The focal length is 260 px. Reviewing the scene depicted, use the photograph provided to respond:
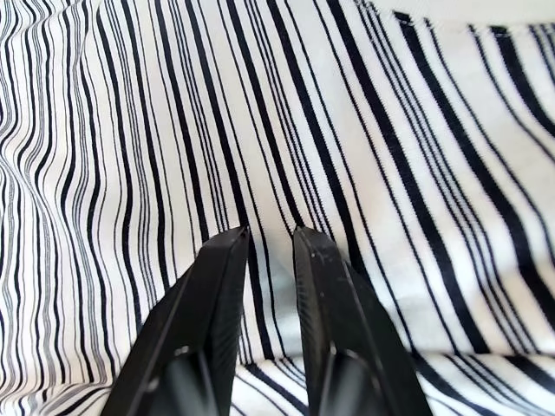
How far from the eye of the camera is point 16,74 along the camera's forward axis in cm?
17.5

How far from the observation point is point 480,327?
79 millimetres

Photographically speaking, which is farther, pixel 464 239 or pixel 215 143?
pixel 215 143

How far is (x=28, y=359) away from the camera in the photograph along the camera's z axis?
146mm

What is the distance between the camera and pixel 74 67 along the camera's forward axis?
159 millimetres

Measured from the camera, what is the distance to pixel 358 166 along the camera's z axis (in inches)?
3.76

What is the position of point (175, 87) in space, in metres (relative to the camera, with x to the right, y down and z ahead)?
(-0.052, -0.068, 0.132)

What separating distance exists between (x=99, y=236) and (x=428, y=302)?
151 millimetres

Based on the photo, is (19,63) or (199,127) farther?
(19,63)

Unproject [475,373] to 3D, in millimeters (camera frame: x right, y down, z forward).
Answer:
(56, 43, 75)

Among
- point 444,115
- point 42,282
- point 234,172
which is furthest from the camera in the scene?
point 42,282

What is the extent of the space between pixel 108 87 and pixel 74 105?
2.8cm

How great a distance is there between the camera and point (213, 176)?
11.8 centimetres

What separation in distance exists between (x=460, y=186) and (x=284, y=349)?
8.4 centimetres

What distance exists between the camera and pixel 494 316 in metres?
0.08

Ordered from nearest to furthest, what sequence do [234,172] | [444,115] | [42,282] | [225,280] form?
[225,280] → [444,115] → [234,172] → [42,282]

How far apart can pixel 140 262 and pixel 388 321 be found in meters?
0.12

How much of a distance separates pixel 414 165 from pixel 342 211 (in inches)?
1.09

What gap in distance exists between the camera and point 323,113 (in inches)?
4.04

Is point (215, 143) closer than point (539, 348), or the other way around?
point (539, 348)

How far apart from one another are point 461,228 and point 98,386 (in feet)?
0.56

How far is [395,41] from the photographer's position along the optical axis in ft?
0.31

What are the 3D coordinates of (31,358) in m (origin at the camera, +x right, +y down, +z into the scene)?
(-0.140, 0.077, 0.145)
